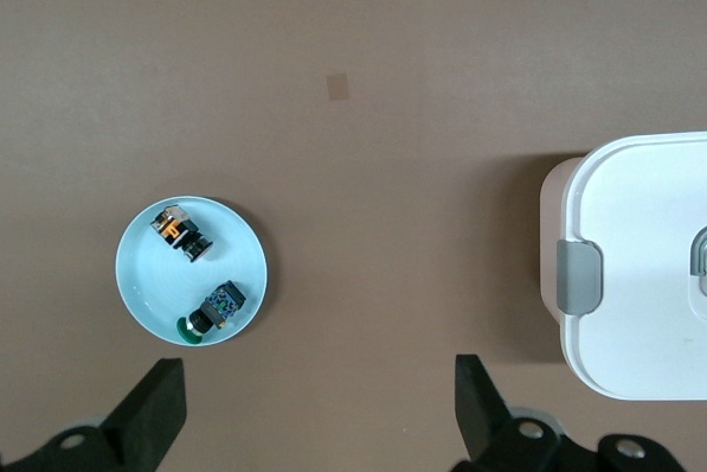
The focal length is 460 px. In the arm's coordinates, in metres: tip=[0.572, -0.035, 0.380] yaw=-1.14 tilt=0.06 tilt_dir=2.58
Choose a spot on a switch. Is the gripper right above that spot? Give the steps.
Switch: at (180, 233)
Spot straight below the gripper: (358, 205)
Gap right in the picture ≈ -0.204 m
Gap up in the picture ≈ -0.023 m
Picture right, in the arm's axes = (cos(yaw), sin(yaw)) = (cos(-1.14), sin(-1.14)) = (0.418, -0.909)
Picture up, in the arm's axes = (-sin(yaw), cos(yaw)) = (0.909, 0.418)
Move = gap right · picture right + gap up · picture up = -0.204 · (0.418, -0.909) + (-0.023) · (0.909, 0.418) = (-0.106, 0.176) m
Goal = tip + move = (0.572, -0.035) + (-0.106, 0.176) = (0.466, 0.141) m
Length of the move = √((-0.106)² + 0.176²) = 0.205 m
Lined up (within 0.02 m)? 0.205 ≥ 0.02, so no
